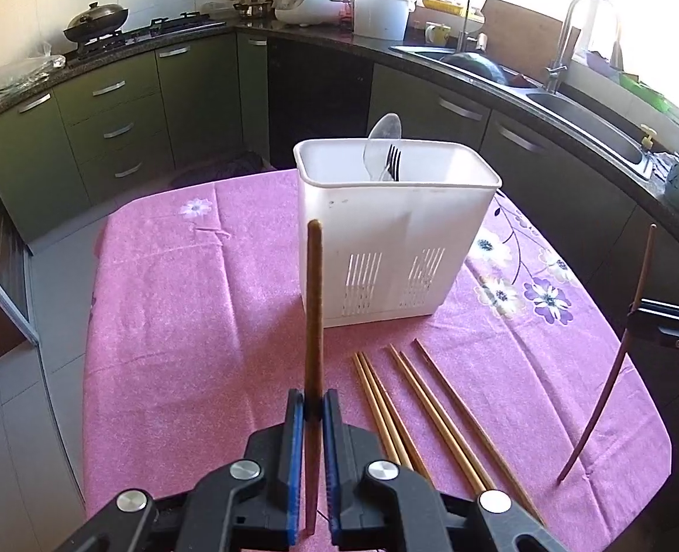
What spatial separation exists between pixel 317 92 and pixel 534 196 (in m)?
0.846

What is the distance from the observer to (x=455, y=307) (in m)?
0.362

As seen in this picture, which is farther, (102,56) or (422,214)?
(102,56)

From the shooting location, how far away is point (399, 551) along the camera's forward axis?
0.167 ft

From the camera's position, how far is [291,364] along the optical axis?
0.981 feet

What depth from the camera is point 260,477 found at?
71 mm

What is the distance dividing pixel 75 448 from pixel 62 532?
11.19 inches

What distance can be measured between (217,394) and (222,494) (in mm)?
228

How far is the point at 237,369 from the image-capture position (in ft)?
0.954

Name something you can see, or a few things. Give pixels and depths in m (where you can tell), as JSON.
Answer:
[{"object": "black fork", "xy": [393, 160], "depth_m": 0.261}, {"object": "worktop", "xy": [196, 304], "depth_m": 0.334}, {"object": "white utensil caddy", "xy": [396, 235], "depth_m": 0.252}, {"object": "clear spoon", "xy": [380, 134]}, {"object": "dark chopstick", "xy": [314, 332]}]

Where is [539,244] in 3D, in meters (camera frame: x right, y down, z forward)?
(0.286, -0.050, 0.457)

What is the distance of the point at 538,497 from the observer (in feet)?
0.749

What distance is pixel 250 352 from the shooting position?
0.998 feet

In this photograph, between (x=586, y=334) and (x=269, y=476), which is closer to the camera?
(x=269, y=476)

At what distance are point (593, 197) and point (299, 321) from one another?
0.705 meters

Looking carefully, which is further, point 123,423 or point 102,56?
point 102,56

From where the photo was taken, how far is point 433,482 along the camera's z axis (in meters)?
0.238

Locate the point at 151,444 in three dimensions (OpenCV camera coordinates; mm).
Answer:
(-148, 131, 234)
